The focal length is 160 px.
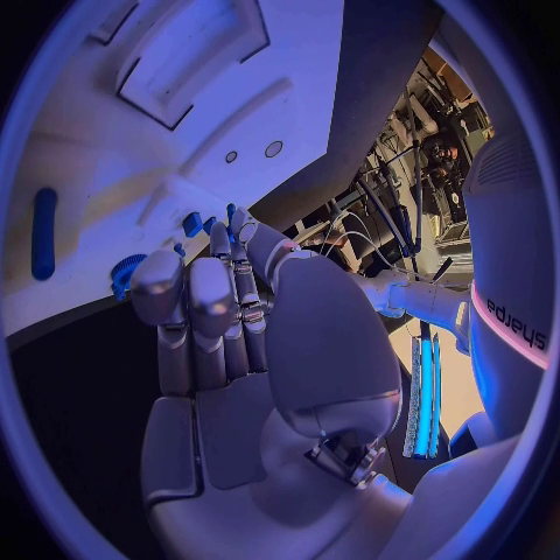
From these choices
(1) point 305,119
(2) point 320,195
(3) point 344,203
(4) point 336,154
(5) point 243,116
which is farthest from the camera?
(3) point 344,203

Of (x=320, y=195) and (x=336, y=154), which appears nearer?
(x=336, y=154)

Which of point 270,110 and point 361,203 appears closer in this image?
point 270,110

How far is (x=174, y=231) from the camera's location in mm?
175

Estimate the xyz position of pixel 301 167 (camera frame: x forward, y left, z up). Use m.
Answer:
(0.241, -0.044, 0.154)

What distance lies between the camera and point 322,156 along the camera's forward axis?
244mm

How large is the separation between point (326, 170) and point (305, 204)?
0.16 m

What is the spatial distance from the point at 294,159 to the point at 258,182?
0.06 metres

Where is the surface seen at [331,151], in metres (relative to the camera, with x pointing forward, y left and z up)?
(0.237, -0.101, 0.187)

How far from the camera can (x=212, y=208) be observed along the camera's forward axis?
192 mm

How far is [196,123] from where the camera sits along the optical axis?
0.08 metres

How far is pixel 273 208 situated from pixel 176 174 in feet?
0.86

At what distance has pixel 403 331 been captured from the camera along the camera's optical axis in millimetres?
2013

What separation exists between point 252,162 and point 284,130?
0.150ft

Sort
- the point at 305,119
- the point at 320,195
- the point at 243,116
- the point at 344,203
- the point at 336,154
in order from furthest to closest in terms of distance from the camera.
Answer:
the point at 344,203, the point at 320,195, the point at 336,154, the point at 305,119, the point at 243,116

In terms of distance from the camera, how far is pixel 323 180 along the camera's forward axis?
1.172ft

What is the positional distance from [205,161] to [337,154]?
10.28 inches

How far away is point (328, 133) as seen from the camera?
0.601 feet

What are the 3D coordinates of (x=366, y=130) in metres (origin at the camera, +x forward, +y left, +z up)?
(0.213, -0.170, 0.225)

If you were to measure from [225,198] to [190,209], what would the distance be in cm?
4.9

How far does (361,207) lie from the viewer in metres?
1.33

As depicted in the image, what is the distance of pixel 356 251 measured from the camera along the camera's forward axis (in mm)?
1354

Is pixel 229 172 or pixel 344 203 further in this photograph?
pixel 344 203
